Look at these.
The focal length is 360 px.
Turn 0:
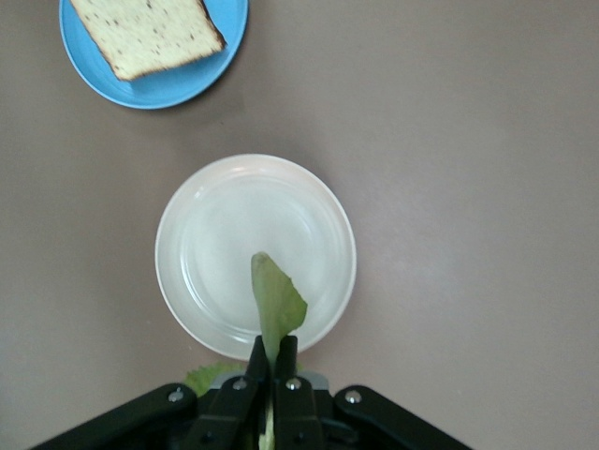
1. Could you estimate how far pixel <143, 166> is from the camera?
around 38.6 centimetres
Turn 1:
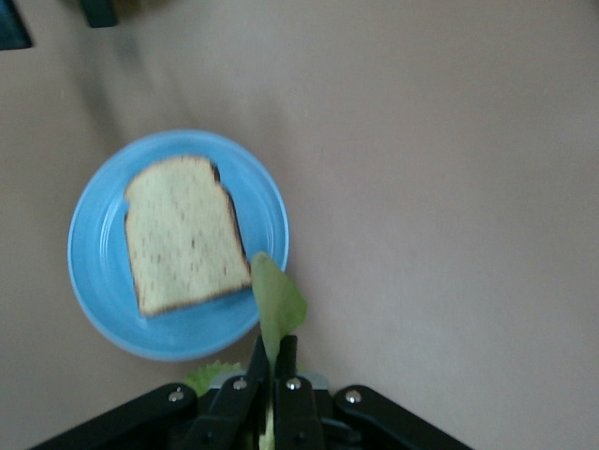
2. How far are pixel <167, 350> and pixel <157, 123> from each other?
around 21.4 centimetres
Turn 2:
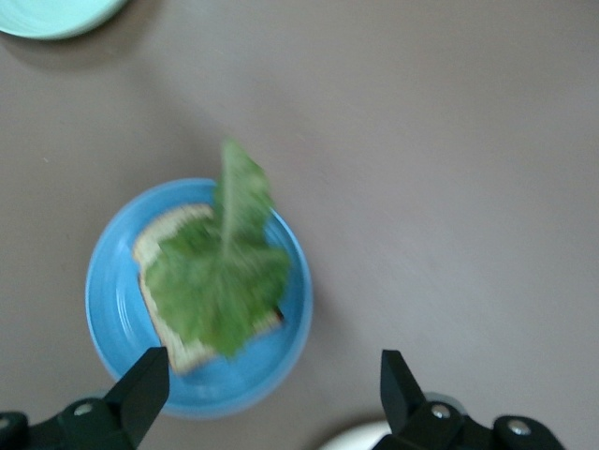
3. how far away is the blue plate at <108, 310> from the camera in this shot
around 32.1 centimetres
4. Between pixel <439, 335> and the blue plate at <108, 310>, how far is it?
around 29.4 centimetres
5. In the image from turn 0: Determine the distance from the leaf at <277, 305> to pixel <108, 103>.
around 34.9 centimetres
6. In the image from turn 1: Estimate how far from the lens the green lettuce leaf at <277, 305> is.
around 15.9 centimetres
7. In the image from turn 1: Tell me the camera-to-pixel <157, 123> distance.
around 35.7 centimetres
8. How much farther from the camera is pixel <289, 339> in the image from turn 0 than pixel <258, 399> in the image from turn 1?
3.4 centimetres
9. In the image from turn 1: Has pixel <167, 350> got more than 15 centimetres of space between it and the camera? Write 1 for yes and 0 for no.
1
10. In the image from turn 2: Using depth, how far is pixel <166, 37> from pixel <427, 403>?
around 38.4 centimetres
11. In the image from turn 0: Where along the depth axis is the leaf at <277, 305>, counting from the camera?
around 15.8 centimetres
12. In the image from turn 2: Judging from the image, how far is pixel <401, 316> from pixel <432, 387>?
around 6.6 centimetres
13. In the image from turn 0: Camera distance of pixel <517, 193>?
around 34.0 centimetres
